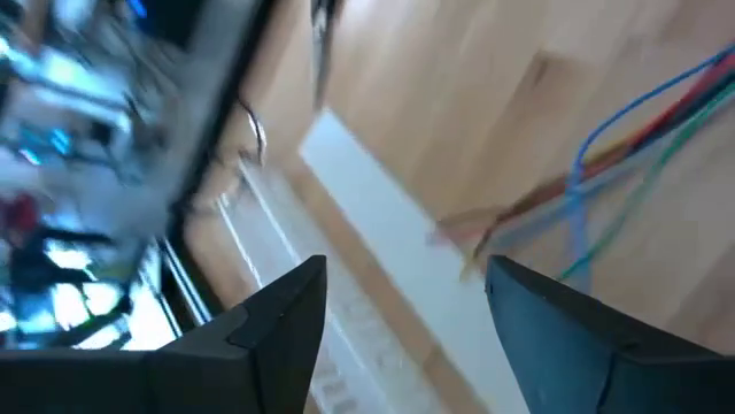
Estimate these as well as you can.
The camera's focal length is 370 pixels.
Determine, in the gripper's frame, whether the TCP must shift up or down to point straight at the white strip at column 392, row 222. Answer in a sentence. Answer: Go down.
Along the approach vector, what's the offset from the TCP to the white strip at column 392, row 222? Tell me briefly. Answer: Roughly 17 cm.
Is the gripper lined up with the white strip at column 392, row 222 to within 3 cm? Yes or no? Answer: no
